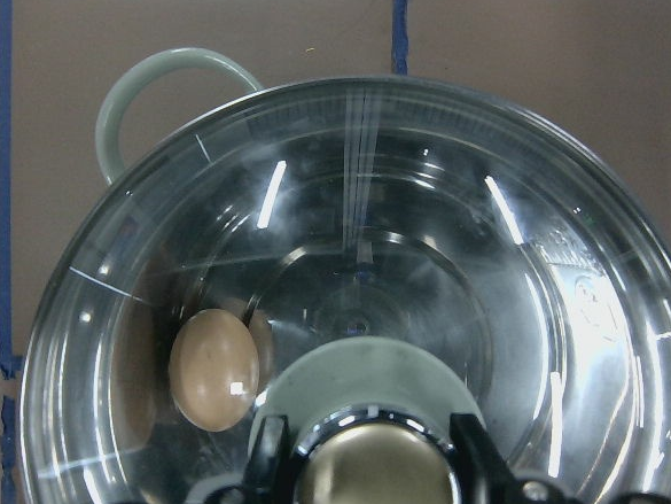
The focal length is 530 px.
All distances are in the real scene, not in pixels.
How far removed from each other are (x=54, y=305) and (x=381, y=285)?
0.15m

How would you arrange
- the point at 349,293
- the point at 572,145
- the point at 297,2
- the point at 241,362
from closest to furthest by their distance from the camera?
the point at 572,145, the point at 241,362, the point at 349,293, the point at 297,2

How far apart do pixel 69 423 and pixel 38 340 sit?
3.2 cm

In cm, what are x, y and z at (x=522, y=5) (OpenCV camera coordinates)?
(11.0, -14.5, 30.9)

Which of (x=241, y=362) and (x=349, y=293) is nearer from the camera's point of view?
(x=241, y=362)

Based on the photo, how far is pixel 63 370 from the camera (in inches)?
7.50

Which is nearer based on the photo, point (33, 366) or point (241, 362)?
point (33, 366)

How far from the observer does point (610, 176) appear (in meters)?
0.18

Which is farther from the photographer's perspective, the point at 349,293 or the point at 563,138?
the point at 349,293

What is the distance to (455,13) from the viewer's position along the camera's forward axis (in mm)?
311

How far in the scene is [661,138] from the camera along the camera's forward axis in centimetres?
30.8

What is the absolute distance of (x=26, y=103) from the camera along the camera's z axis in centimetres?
32.3

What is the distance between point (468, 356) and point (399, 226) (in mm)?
79

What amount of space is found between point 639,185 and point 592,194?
0.502 ft

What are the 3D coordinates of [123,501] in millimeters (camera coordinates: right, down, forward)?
(-82, 96, 204)

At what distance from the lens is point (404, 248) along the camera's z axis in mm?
273

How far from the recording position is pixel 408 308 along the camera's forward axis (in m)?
0.28

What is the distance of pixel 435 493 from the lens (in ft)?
0.41

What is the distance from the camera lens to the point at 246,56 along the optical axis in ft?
1.04

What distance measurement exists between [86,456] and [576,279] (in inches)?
7.84

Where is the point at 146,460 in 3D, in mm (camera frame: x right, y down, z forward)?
(-78, 86, 219)

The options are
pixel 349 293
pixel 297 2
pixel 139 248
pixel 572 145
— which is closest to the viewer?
pixel 572 145

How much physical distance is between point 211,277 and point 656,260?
0.625 ft
